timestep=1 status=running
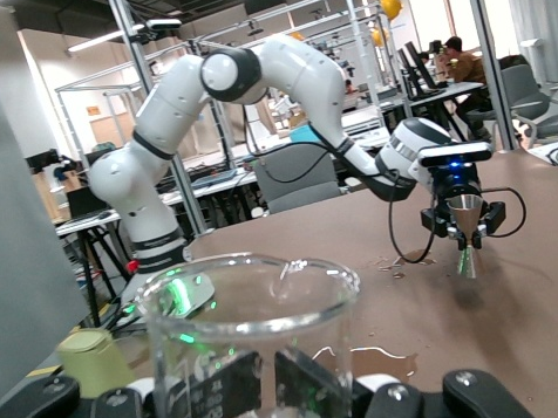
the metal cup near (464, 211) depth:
704 mm
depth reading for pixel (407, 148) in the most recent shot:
811 mm
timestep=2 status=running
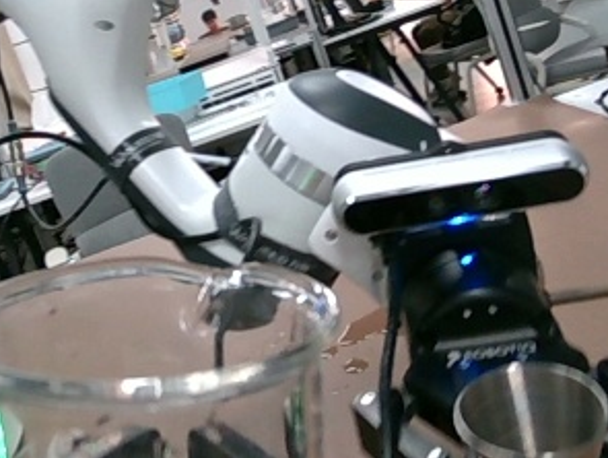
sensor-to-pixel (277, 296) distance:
126 mm
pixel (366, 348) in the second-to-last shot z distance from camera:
714 mm
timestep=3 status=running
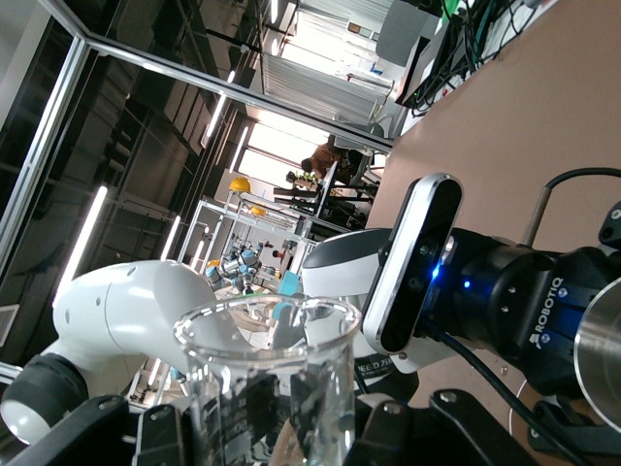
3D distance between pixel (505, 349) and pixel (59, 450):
168 mm
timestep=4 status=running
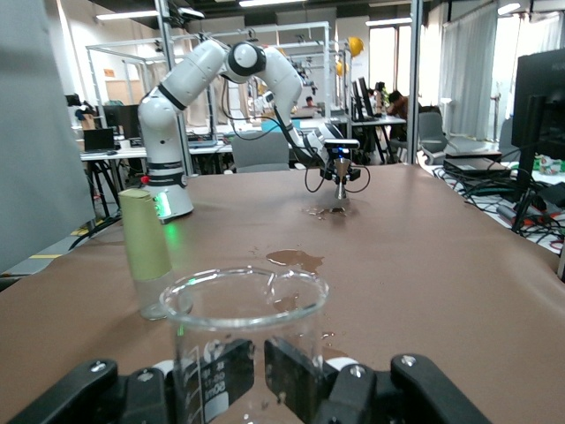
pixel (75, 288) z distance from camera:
755 mm
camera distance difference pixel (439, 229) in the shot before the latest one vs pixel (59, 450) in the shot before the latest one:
83 mm
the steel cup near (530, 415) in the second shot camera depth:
322 mm
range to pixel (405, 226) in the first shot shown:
1158 mm
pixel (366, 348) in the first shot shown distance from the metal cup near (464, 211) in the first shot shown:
265 mm
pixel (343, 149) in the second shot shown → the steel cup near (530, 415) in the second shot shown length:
168 mm
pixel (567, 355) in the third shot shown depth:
151 mm
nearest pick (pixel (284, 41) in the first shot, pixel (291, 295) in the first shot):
pixel (291, 295) in the first shot
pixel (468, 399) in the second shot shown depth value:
323 mm
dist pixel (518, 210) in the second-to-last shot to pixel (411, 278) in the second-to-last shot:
397 mm
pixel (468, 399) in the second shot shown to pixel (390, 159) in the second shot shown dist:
104 mm
